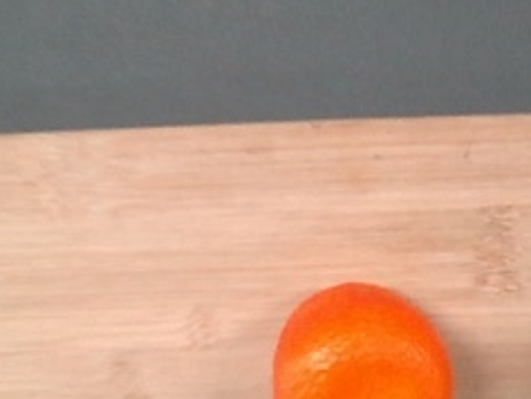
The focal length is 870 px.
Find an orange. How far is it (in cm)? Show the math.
Position in the image: (361, 362)
Edge pixels: (274, 377), (451, 377)
Span in pixels = 451 - 274 = 177 px
Actual span ≈ 6.4 cm
Depth = focal length * actual span / span in pixels = 870 * 6.4 / 177 = 31.5 cm
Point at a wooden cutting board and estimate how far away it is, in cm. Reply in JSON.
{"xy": [77, 294], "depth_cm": 36.7}
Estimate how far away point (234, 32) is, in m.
0.354
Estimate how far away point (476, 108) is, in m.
0.354
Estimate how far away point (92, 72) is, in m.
0.360
